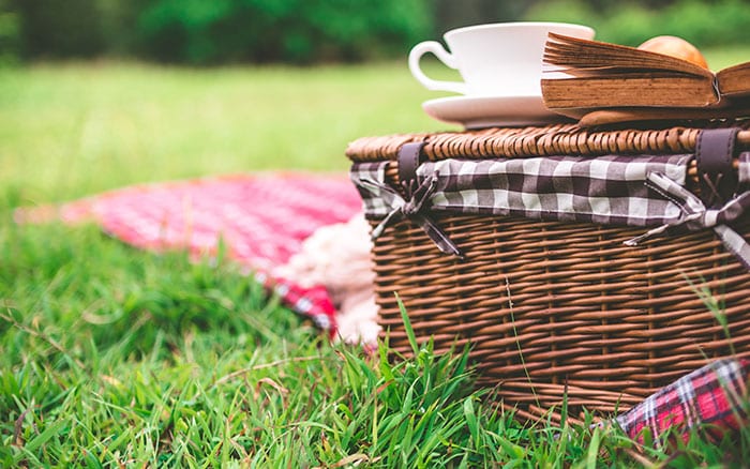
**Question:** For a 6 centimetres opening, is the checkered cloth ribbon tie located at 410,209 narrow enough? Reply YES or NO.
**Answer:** NO.

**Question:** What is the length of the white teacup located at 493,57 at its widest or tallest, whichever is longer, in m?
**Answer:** 0.118

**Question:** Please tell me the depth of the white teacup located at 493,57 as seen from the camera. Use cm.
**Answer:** 70.2

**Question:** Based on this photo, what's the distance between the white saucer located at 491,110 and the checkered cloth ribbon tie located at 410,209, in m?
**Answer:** 0.082

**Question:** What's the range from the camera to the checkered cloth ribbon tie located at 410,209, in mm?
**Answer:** 691

